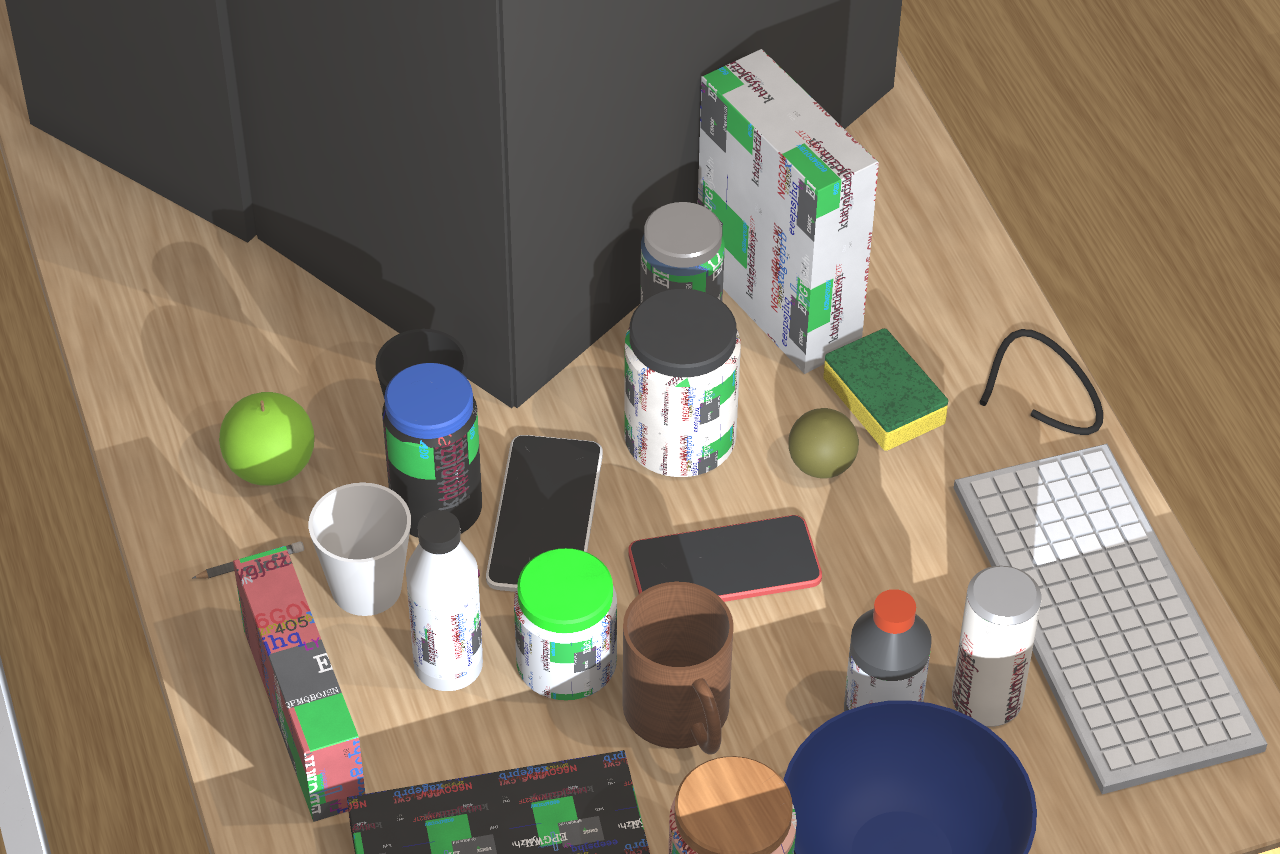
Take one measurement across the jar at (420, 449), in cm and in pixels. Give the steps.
Actual span ≈ 6.9 cm
Edge pixels: (386, 453), (478, 445)
Apparent span = sqrt((478 - 386)^2 + (453 - 445)^2) = 92 px
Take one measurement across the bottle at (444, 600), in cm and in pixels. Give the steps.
Actual span ≈ 5.1 cm
Edge pixels: (408, 603), (479, 598)
Apparent span = sqrt((479 - 408)^2 + (603 - 598)^2) = 71 px
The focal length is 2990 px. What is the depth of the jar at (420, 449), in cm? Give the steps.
Depth = focal length * actual span / apparent span = 2990 * 6.9 / 92 = 224.2 cm
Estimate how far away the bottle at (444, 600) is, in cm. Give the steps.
Depth = focal length * actual span / apparent span = 2990 * 5.1 / 71 = 214.8 cm
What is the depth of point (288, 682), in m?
2.126
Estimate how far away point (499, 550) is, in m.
2.307
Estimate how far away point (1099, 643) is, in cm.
224.7
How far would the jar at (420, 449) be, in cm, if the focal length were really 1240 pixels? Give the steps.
Depth = focal length * actual span / apparent span = 1240 * 6.9 / 92 = 93.0 cm
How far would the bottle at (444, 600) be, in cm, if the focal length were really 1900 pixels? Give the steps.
Depth = focal length * actual span / apparent span = 1900 * 5.1 / 71 = 136.5 cm
